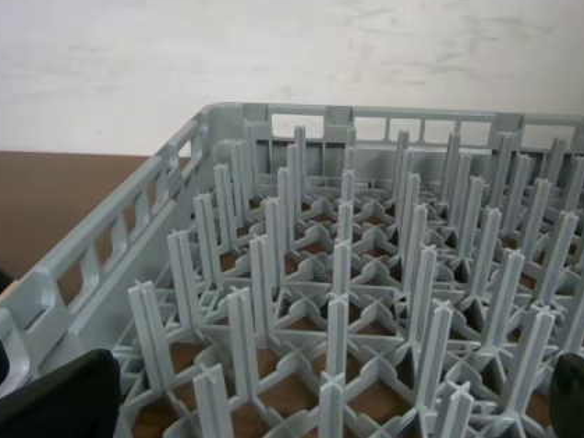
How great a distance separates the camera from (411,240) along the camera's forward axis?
0.349 meters

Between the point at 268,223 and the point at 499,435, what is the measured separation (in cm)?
20.5

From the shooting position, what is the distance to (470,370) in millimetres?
282

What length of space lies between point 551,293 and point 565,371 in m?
0.293

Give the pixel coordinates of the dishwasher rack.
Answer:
[350,267]

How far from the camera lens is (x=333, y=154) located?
0.524 meters

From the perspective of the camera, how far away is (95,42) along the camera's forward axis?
590 millimetres

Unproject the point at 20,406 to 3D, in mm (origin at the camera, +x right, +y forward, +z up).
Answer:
(-41, 72, -28)

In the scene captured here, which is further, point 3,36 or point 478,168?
point 3,36

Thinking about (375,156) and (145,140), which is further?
(145,140)

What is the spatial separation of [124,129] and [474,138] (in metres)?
0.465

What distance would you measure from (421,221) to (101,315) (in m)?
0.230

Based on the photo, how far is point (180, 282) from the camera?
310mm

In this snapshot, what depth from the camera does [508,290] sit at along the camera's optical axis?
10.93 inches

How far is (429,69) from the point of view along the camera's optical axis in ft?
1.826

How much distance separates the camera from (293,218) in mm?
450

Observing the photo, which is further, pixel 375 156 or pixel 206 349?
pixel 375 156

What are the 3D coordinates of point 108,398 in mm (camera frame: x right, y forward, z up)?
(-37, 95, -36)
